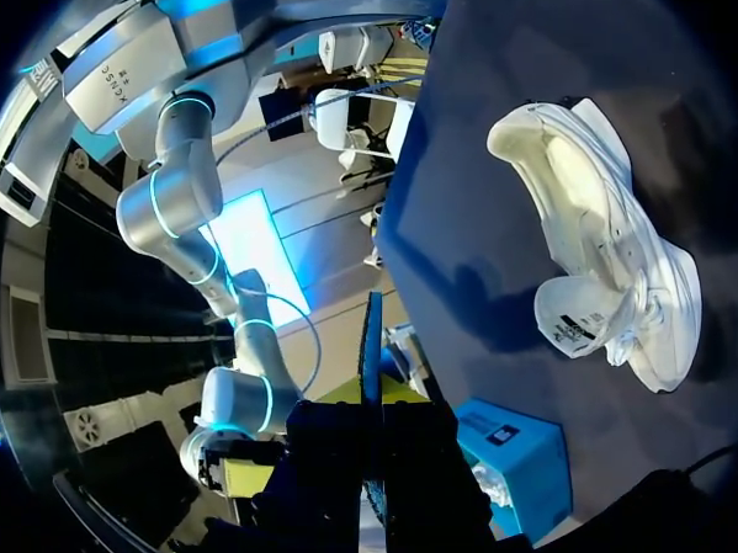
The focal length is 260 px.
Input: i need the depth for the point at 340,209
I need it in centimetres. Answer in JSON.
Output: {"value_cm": 221.7}
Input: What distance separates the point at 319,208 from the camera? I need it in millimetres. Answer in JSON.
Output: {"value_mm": 2177}
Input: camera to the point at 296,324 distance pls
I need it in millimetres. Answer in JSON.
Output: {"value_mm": 2229}
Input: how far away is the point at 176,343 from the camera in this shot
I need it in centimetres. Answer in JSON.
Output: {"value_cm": 419.2}
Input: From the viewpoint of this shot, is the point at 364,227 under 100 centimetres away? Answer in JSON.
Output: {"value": false}
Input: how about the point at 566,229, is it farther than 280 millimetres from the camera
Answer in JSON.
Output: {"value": false}
